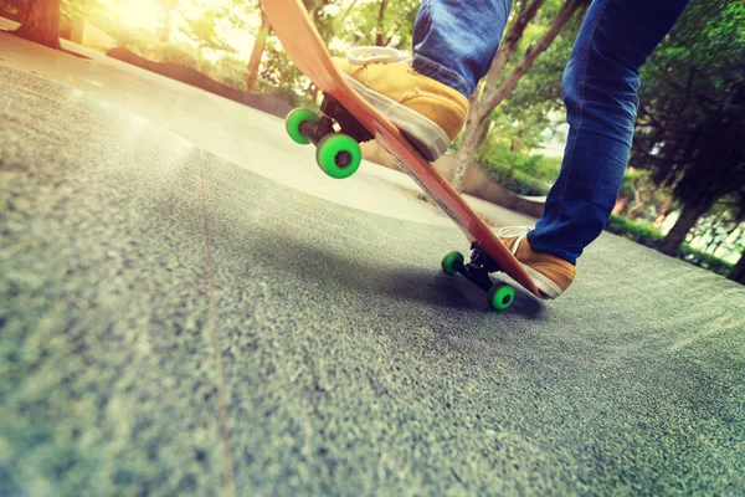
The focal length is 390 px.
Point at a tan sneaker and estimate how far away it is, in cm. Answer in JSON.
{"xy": [406, 97], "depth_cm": 65.1}
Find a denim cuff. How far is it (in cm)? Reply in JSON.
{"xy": [440, 73], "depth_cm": 66.0}
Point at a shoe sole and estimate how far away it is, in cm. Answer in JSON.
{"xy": [407, 122], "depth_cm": 63.9}
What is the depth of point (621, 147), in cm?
75.1
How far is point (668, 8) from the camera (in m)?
0.67
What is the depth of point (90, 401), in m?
0.28
